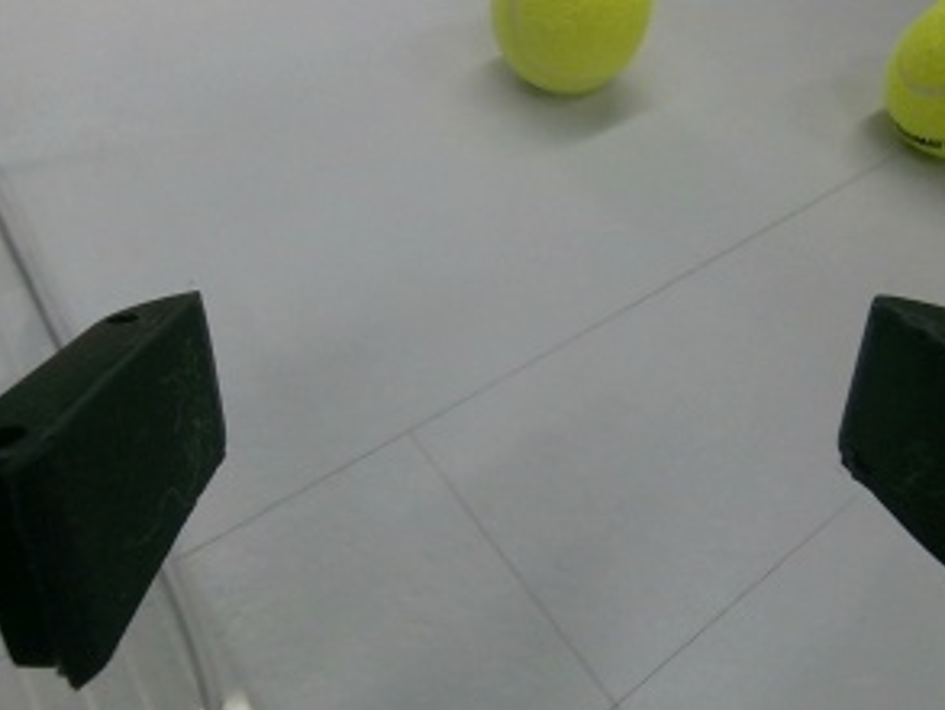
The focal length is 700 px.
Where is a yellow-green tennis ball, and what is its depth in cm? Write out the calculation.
Location: (569, 40)
Edge pixels: (501, 46), (636, 46)
Apparent span = 636 - 501 = 135 px
Actual span ≈ 5.4 cm
Distance = focal length * actual span / apparent span = 700 * 5.4 / 135 = 28.0 cm
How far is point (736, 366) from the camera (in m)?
0.23
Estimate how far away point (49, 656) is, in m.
0.07
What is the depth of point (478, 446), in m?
0.21
